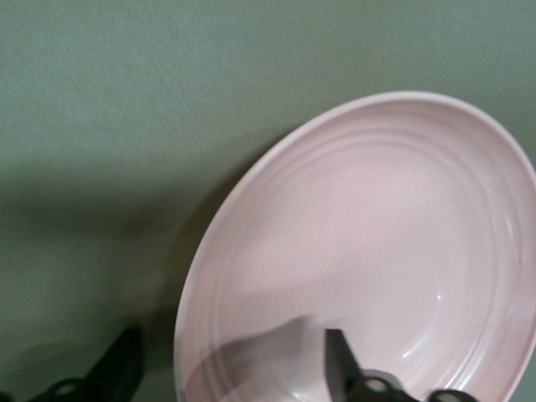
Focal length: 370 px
How much further along its pointing direction must the tool tip go to reach the level of the pink plate seen at [391, 224]?
1.3 centimeters
Horizontal and vertical move so the jaws point at the pink plate seen at [391, 224]?
7.5 centimeters to the right and 5.2 centimeters up
